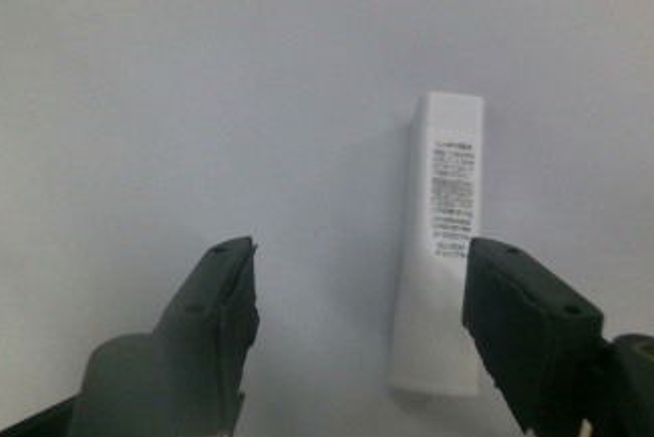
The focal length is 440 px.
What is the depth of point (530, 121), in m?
0.152
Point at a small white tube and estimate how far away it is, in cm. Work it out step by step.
Pixel: (443, 242)
Opposite edges: (433, 393), (439, 93)
Apparent size = sqrt((439 - 433)**2 + (393 - 93)**2) = 300 px
True size ~ 8.7 cm
Depth = focal length * true size / apparent size = 440 * 8.7 / 300 = 12.8 cm
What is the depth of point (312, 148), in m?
0.150
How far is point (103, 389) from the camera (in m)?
0.057
